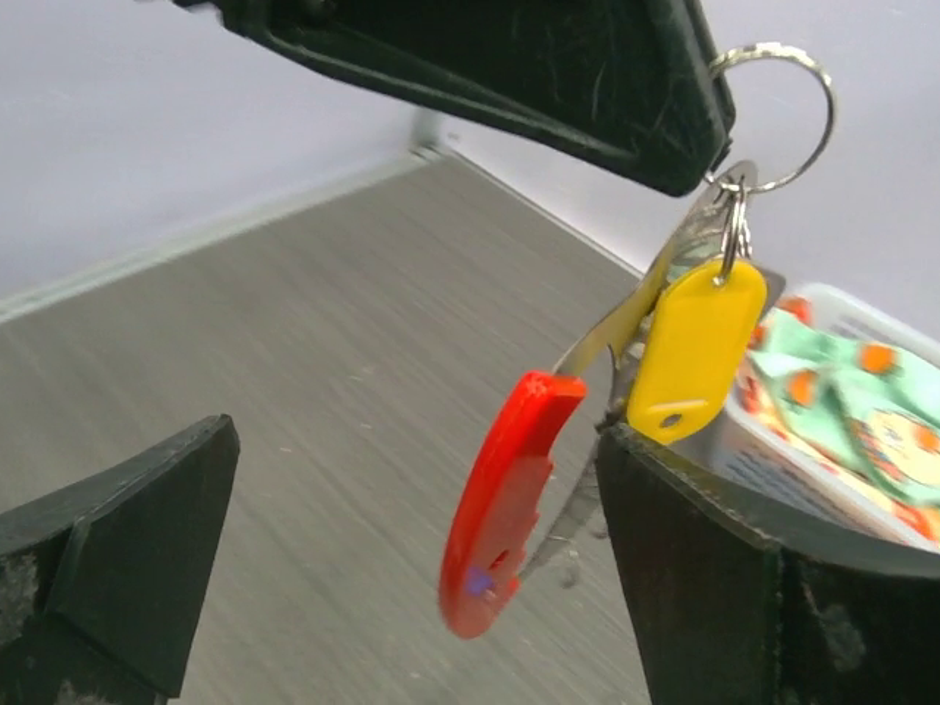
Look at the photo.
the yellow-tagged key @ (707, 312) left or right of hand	Right
